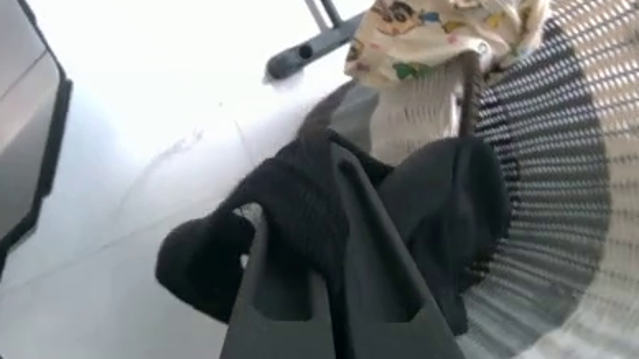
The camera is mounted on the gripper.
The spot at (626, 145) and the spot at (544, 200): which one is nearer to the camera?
The spot at (626, 145)
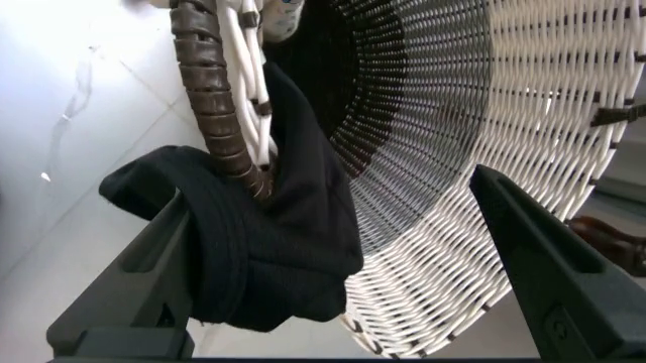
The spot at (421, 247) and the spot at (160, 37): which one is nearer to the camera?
The spot at (421, 247)
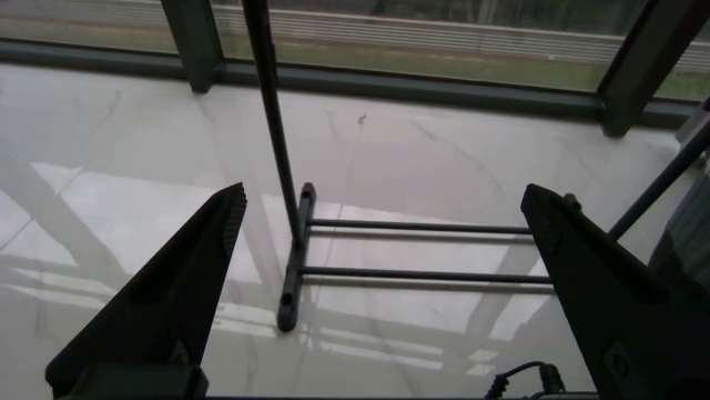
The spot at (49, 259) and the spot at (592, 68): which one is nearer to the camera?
The spot at (49, 259)
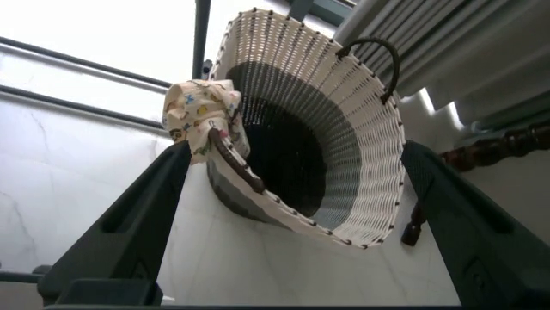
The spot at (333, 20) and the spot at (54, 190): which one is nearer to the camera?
The spot at (54, 190)
